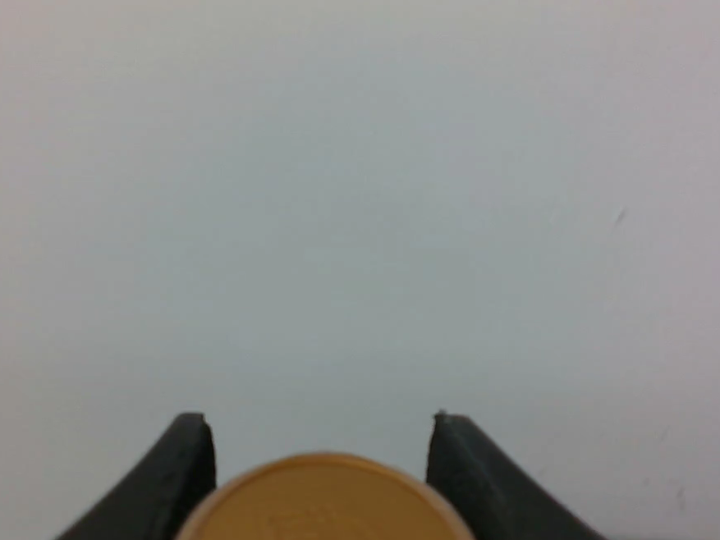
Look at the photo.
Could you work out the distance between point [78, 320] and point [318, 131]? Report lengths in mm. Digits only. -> 130
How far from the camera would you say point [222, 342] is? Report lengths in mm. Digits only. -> 312
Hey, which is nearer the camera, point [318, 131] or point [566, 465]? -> point [318, 131]
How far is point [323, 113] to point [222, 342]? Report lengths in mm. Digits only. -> 106
